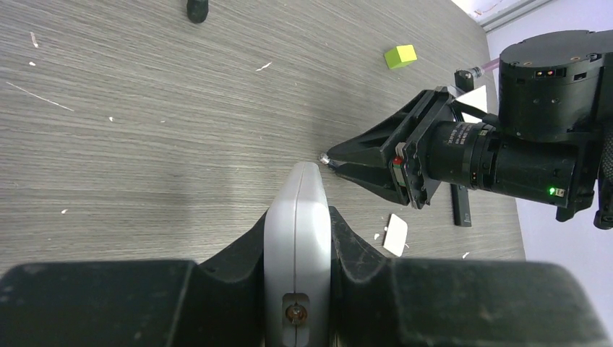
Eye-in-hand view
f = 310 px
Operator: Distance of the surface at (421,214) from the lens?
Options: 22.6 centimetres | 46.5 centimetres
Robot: 46.5 centimetres
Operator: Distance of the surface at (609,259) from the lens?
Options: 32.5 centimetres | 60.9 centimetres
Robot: 60.9 centimetres
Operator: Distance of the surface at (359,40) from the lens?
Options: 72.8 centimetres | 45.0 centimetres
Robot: 45.0 centimetres
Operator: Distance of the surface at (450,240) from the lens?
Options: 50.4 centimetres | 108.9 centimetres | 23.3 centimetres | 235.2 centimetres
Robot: 50.4 centimetres
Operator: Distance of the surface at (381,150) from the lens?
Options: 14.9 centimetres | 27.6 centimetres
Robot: 27.6 centimetres
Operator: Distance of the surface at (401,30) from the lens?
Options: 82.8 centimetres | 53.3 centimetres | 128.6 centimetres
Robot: 53.3 centimetres
